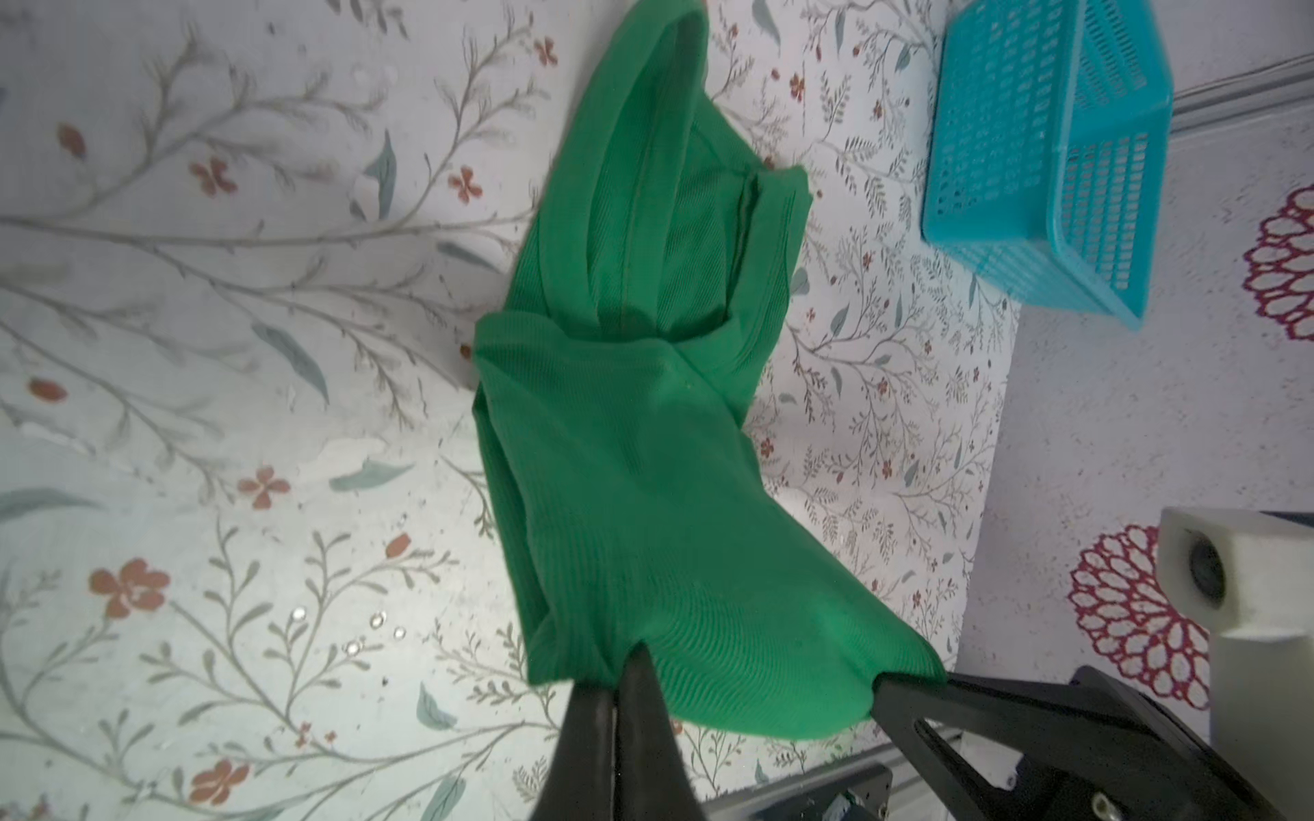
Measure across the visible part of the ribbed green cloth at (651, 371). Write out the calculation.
Actual size ≈ 24.5 cm
Endpoints: (578, 108), (752, 732)
Size in pixels = √((752 - 578)² + (732 - 108)²) = 648 px
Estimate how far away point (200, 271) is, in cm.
15.8
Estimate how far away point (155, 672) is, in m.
0.16
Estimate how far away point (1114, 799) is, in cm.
13.5
